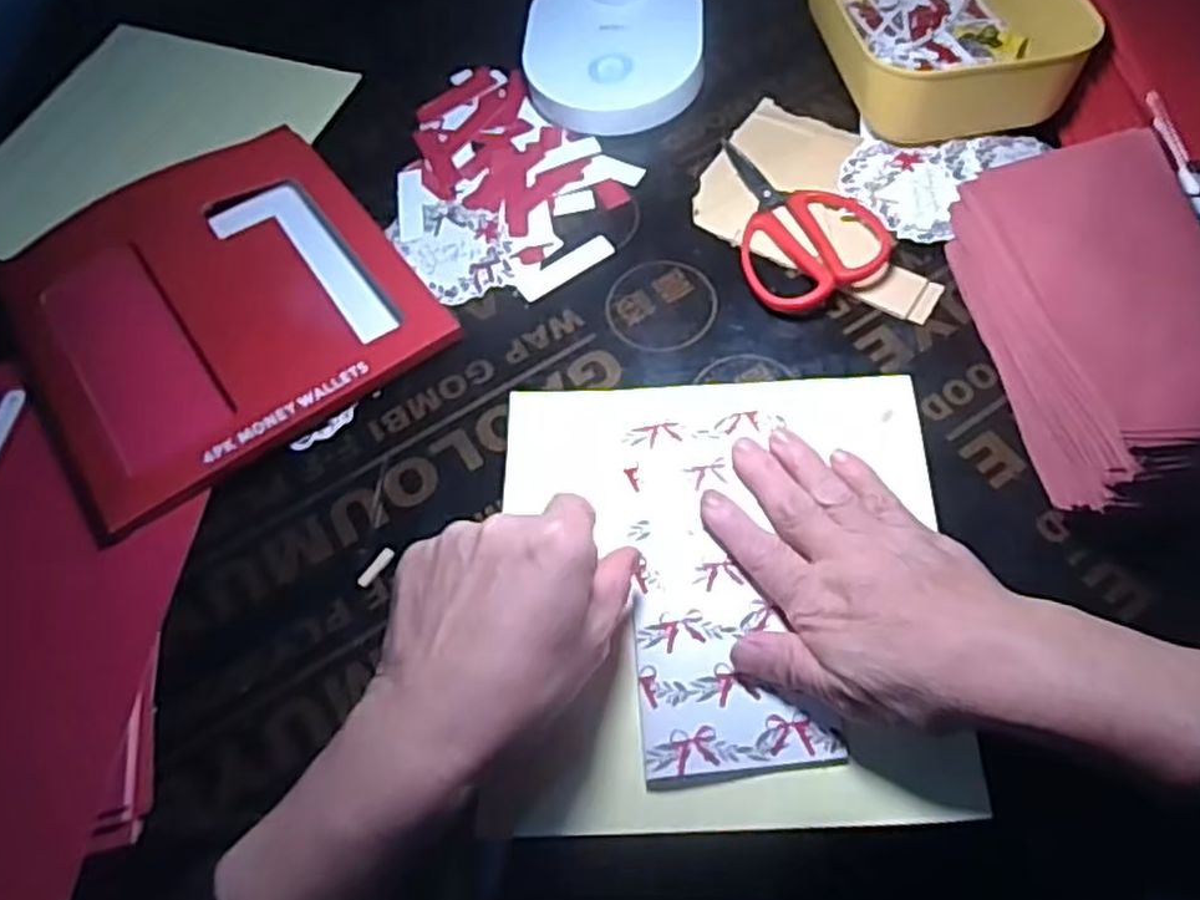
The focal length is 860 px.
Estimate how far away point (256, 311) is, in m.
0.47
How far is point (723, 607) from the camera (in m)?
0.40
